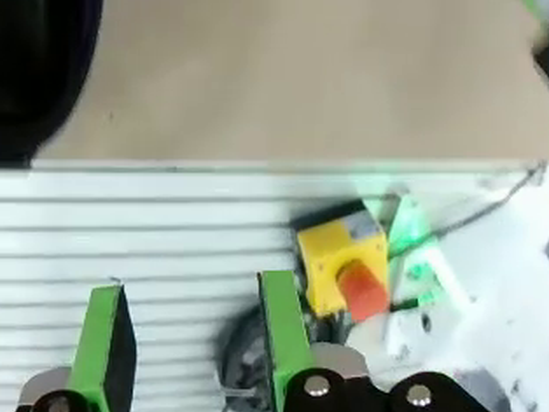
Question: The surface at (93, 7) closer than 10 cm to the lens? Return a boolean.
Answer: false

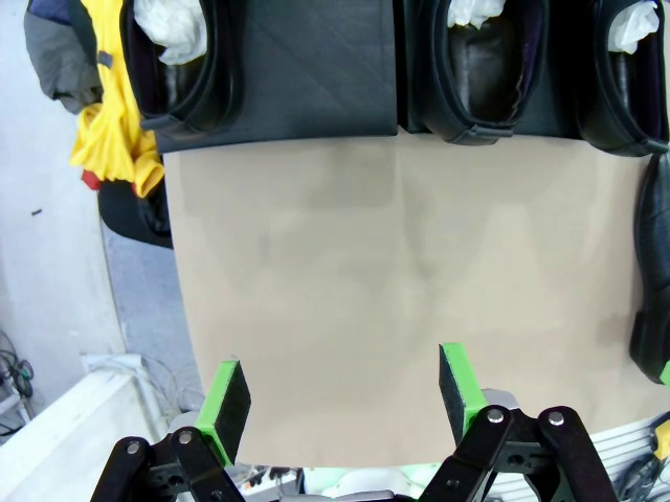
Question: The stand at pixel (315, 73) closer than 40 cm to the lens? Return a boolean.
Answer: true

